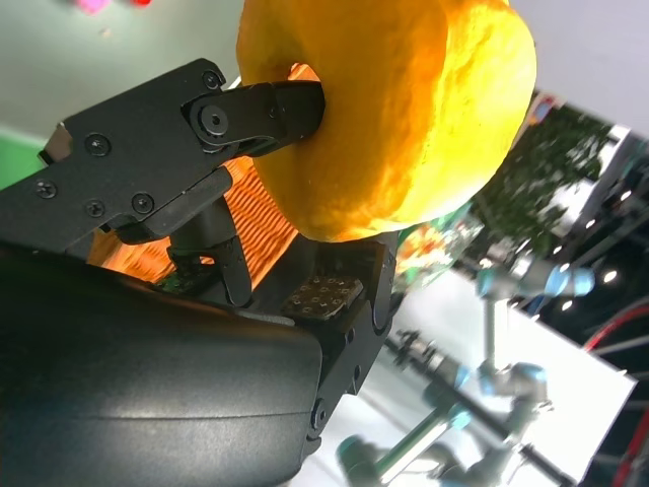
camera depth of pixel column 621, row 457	408 cm
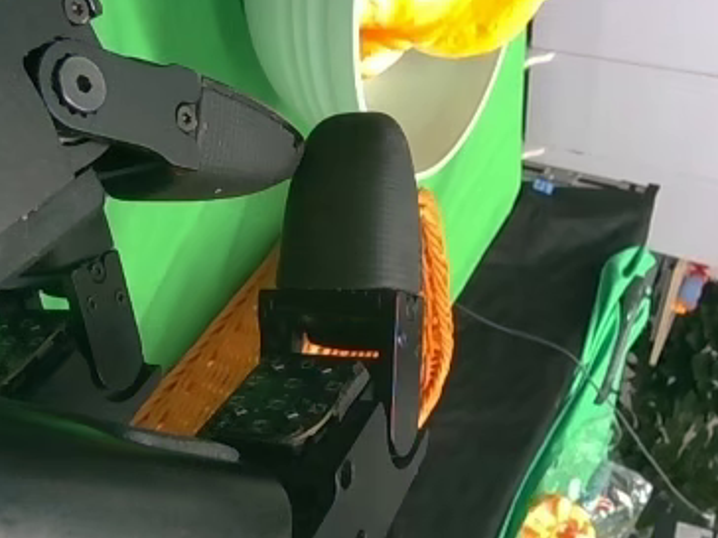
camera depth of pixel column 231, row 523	9 cm
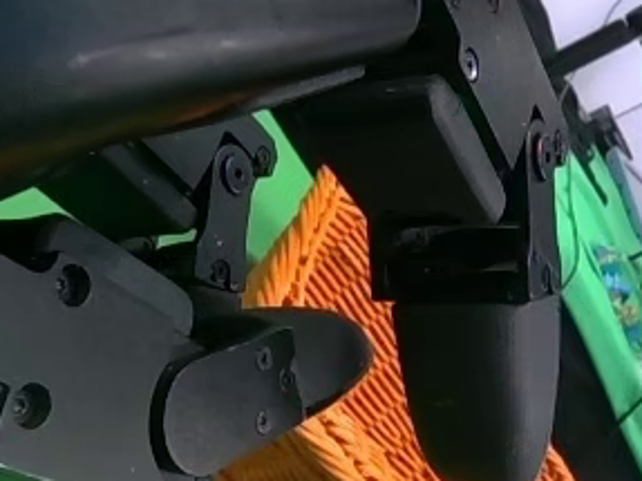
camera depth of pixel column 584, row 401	97 cm
